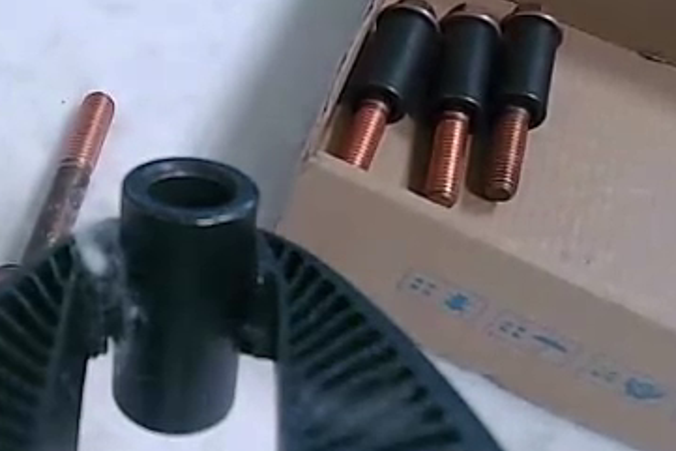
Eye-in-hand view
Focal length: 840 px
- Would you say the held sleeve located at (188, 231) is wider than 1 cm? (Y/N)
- Y
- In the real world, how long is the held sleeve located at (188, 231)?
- It comes to about 4.2 cm.
